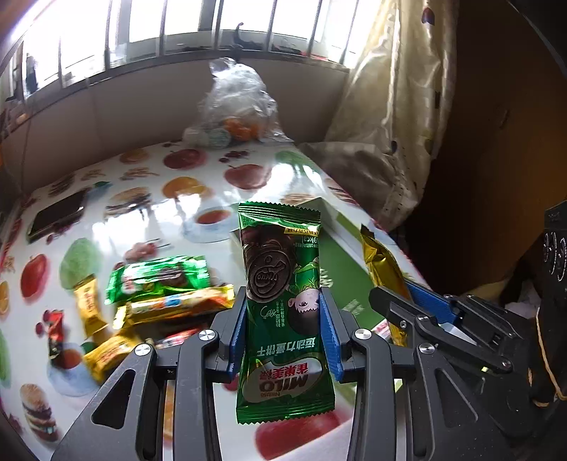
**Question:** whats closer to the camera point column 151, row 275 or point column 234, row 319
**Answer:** Point column 234, row 319.

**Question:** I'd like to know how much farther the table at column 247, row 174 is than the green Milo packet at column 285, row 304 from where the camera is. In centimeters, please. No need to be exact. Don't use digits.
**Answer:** Twenty-eight centimetres.

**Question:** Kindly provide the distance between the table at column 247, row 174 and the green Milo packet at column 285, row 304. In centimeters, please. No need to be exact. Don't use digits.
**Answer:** Thirty-two centimetres.

